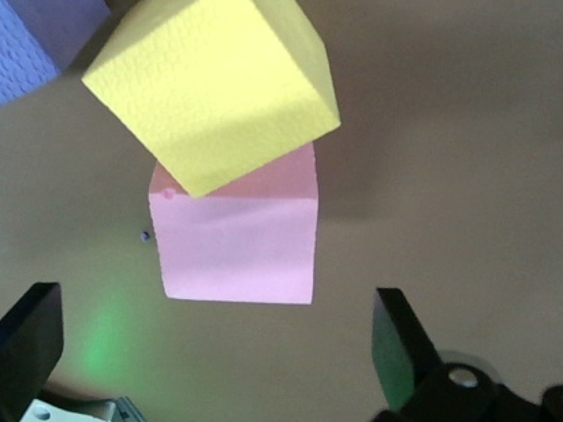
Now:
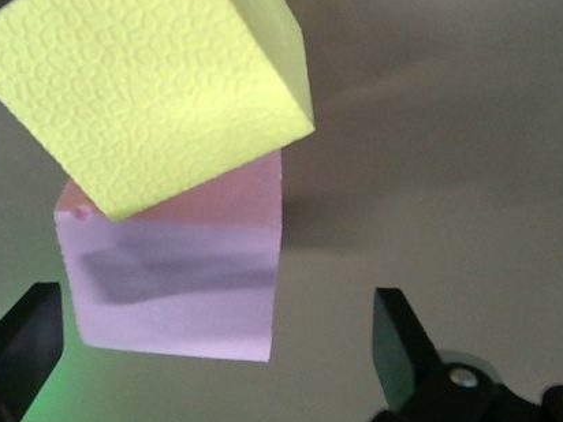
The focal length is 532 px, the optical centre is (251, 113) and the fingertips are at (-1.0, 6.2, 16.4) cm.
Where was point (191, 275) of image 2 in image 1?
[249, 238]
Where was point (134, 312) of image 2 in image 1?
[206, 268]
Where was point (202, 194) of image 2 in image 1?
[258, 175]
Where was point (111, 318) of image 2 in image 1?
[188, 274]
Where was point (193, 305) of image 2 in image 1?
[251, 260]
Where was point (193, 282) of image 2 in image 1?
[251, 243]
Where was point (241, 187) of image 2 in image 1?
[286, 168]
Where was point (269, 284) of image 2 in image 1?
[310, 242]
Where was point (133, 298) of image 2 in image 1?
[205, 257]
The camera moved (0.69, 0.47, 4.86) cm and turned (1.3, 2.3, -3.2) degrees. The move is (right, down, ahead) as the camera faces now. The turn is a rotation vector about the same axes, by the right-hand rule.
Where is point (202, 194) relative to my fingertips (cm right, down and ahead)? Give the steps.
Same point in image 1: (258, 175)
Lens distortion: small
Without the rotation = (258, 175) rotated by (-1.3, -2.3, 3.2) degrees = (233, 187)
Disparity in x = 233 - 202 = 31 px
Pixels from centre = 233 - 251 = -18 px
Depth = (focal length * move right - pixels from centre * move ahead) / disparity = (532 * 0.69 - (-18) * 4.86) / 31 = (367.08 - (-87.48)) / 31 = 454.56 / 31 = 14.7 cm
Right of the camera = (x - centre x) * depth / focal length = (202 - 251) * 14.7 / 532 = -1.4 cm
Down from the camera = (y - centre y) * depth / focal length = (194 - 113) * 14.7 / 532 = 2.2 cm
Offset = (right, down, depth) - fingertips = (-1.4, 2.2, 14.7) - (-1.0, 6.2, 16.4) = (-0.4, -4.0, -1.7) cm
Is that point where the fingertips would close? no
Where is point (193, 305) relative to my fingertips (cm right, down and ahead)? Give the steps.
Same point in image 1: (251, 260)
Lens distortion: small
Without the rotation = (251, 260) rotated by (-1.3, -2.3, 3.2) degrees = (221, 272)
Disparity in y = 272 - 305 = -33 px
Pixels from centre = 272 - 113 = 159 px
Depth = (focal length * move down - pixels from centre * move ahead) / disparity = (532 * 0.47 - 159 * 4.86) / (-33) = (250.04 - 772.74) / (-33) = -522.7 / (-33) = 15.8 cm
Right of the camera = (x - centre x) * depth / focal length = (193 - 251) * 15.8 / 532 = -1.7 cm
Down from the camera = (y - centre y) * depth / focal length = (305 - 113) * 15.8 / 532 = 5.7 cm
Offset = (right, down, depth) - fingertips = (-1.7, 5.7, 15.8) - (-1.0, 6.2, 16.4) = (-0.7, -0.5, -0.6) cm
Is that point where the fingertips would close? yes
